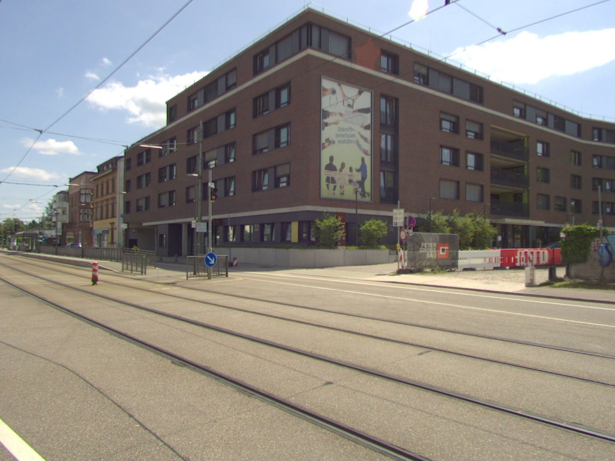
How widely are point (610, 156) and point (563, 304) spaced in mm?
57143

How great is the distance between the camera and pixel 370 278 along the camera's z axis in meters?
19.6

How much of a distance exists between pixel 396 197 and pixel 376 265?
7.83 meters

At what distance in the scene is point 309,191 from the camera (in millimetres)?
28741

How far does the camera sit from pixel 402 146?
34374 mm

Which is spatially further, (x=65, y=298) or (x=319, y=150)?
(x=319, y=150)

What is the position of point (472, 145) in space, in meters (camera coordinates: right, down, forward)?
(15.42, -7.76, 40.12)

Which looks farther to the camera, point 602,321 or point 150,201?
point 150,201

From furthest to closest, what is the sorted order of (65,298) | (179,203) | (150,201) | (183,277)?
(150,201), (179,203), (183,277), (65,298)

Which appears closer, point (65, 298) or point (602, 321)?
point (602, 321)

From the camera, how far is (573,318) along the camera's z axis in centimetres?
871

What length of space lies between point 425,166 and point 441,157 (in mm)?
2836

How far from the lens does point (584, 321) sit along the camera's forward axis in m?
8.24

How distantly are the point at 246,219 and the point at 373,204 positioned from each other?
34.2ft

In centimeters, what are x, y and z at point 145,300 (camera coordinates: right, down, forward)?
(-426, 180, 1092)

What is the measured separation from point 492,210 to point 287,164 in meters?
22.6

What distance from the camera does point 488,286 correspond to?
51.2 ft

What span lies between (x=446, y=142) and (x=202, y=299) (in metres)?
31.8

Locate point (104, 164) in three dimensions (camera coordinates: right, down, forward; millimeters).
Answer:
(-32864, -10375, 66932)

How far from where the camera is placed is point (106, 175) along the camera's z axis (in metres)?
65.2

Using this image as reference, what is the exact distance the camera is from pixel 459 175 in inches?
1528

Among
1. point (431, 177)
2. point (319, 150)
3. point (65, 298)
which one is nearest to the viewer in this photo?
point (65, 298)

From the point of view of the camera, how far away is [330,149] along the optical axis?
30.0 m
